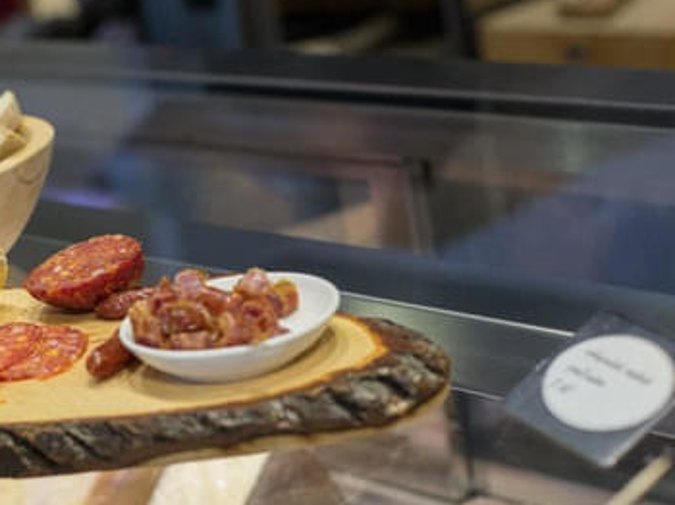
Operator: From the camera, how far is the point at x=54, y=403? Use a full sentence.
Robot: The point at x=54, y=403 has a depth from the camera of 114.8 centimeters.
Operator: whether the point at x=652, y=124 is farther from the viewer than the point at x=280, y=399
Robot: Yep
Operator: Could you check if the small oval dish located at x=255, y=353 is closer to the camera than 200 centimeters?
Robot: Yep
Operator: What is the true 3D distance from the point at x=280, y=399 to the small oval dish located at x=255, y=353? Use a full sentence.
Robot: A string stretched from the point at x=280, y=399 to the small oval dish located at x=255, y=353 would measure 2.7 centimeters.
